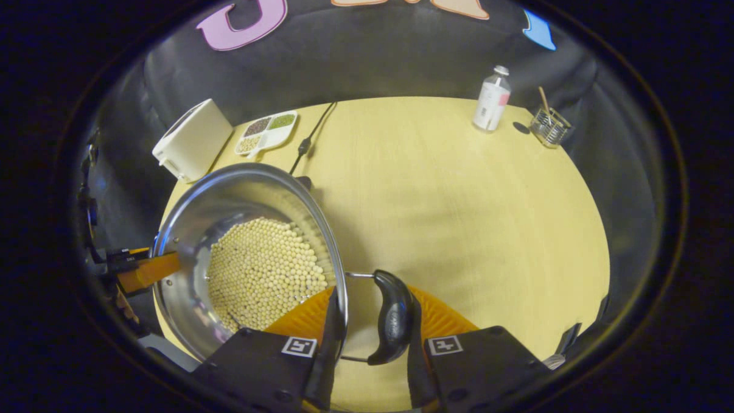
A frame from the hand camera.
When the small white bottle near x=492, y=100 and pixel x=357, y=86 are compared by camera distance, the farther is pixel x=357, y=86.
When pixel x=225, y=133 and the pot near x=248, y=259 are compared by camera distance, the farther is pixel x=225, y=133.
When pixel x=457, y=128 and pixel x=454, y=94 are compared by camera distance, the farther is pixel x=454, y=94.
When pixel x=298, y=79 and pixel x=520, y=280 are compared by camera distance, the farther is pixel x=298, y=79.
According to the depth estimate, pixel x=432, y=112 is 0.385 metres from the camera.
